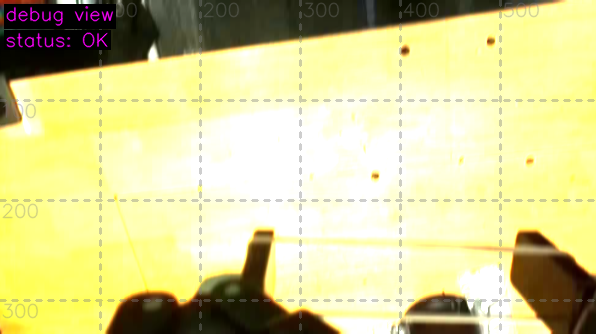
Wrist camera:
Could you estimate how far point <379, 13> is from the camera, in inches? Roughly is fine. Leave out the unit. 46
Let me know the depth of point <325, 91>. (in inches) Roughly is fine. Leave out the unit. 18
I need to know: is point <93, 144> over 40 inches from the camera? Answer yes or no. no
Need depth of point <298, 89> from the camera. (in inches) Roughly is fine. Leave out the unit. 18
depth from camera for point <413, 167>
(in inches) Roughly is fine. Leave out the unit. 19
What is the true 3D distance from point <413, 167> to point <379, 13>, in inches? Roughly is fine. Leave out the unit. 31
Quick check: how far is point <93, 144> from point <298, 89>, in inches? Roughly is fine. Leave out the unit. 9
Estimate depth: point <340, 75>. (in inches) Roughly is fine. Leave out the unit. 18
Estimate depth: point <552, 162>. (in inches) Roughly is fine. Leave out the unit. 18
